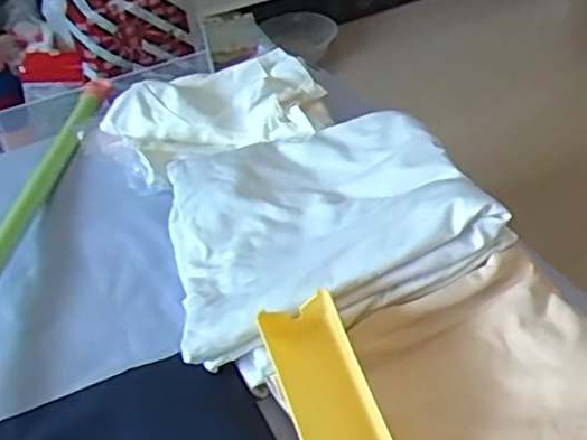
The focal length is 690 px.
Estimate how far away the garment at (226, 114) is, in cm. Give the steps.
Edge pixels: (101, 131), (309, 72)
Actual size ≈ 23.6 cm
Size in the image = √((309 − 101)² + (131 − 72)²) = 216 px
Depth = focal length × actual size ÷ size in the image = 690 × 23.6 ÷ 216 = 75.4 cm
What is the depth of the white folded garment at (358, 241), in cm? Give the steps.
Edge pixels: (183, 328), (510, 217)
Actual size ≈ 30.3 cm
Size in the image = √((510 − 183)² + (328 − 217)²) = 345 px
Depth = focal length × actual size ÷ size in the image = 690 × 30.3 ÷ 345 = 60.6 cm
